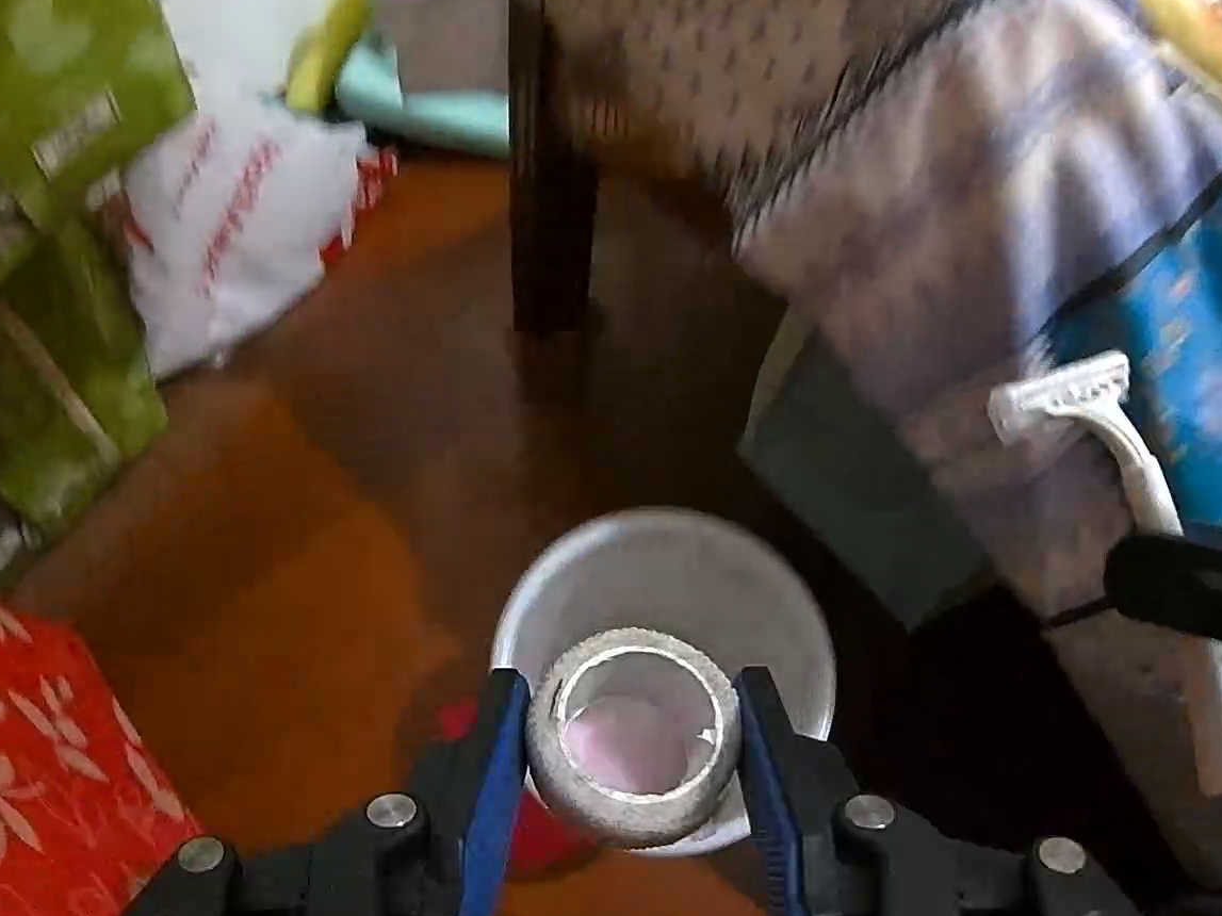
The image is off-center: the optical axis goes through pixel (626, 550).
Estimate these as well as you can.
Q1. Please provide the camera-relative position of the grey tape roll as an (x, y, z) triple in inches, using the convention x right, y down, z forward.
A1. (-0.1, 1.8, 3.8)

